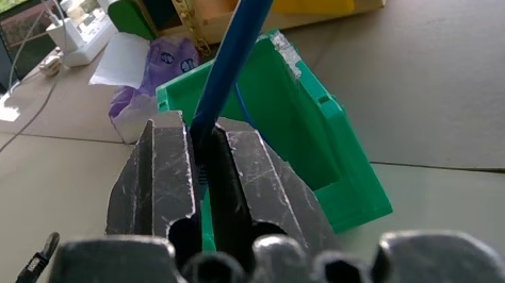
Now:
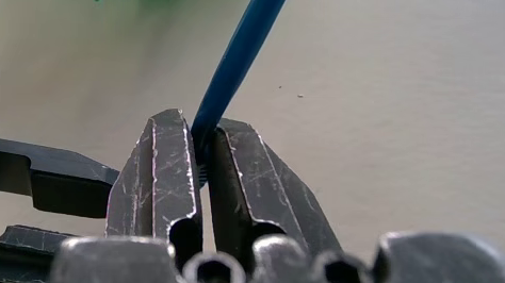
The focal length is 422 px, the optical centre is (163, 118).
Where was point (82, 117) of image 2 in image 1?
out of view
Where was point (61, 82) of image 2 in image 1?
out of view
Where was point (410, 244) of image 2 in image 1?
on the gripper
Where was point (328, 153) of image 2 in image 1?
out of view
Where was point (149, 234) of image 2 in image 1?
on the gripper
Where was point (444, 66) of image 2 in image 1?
out of view
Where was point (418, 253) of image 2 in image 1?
on the gripper
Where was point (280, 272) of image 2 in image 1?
on the gripper
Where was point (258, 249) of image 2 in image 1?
on the gripper
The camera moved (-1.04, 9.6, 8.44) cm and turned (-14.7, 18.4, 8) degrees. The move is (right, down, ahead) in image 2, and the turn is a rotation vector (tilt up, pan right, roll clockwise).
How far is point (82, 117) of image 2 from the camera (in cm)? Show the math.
Match in image 1: out of view, so can't triangulate
Estimated depth ≈ 21.0 cm
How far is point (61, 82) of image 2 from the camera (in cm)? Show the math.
Match in image 1: out of view, so can't triangulate
Estimated depth ≈ 22.8 cm
